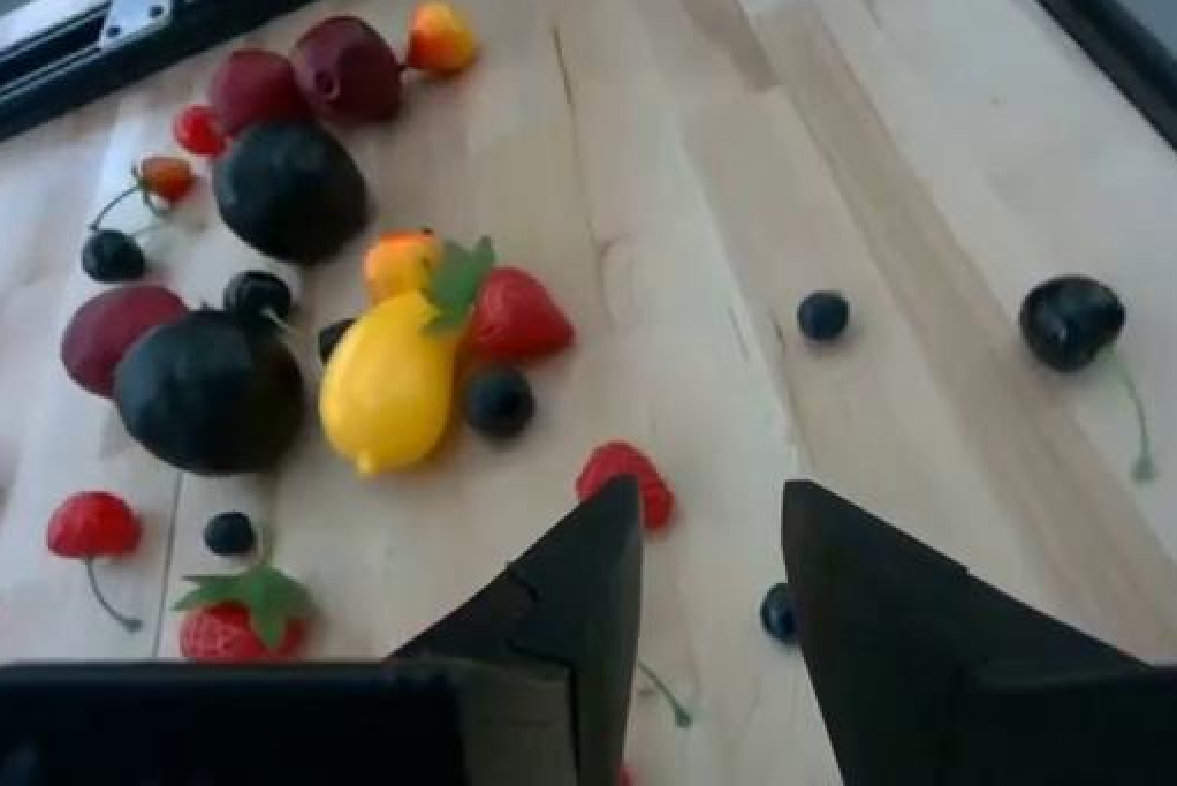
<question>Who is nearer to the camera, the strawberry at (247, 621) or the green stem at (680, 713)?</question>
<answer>the green stem</answer>
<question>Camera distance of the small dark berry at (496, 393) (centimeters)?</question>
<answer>approx. 23.2cm</answer>
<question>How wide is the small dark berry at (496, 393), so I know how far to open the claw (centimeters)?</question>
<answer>approx. 2.2cm</answer>
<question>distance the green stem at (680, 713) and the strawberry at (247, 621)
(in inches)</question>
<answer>approx. 5.0in</answer>
